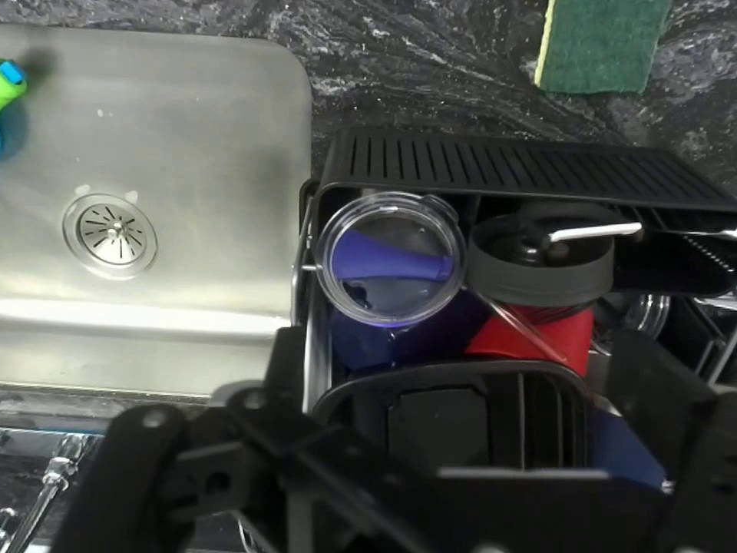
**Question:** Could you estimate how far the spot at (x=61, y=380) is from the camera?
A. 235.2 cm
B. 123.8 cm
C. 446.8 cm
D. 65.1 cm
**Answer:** D.

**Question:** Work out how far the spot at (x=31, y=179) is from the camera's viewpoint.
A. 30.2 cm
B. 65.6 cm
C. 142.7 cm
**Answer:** B.

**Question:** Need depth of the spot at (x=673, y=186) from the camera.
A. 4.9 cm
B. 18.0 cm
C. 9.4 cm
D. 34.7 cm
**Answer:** D.

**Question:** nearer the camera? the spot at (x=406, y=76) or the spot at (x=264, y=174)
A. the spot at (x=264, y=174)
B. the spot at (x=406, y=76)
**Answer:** B.

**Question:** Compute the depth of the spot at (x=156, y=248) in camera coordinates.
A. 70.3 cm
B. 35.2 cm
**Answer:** A.

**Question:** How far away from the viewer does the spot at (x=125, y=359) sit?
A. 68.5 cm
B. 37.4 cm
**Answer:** A.

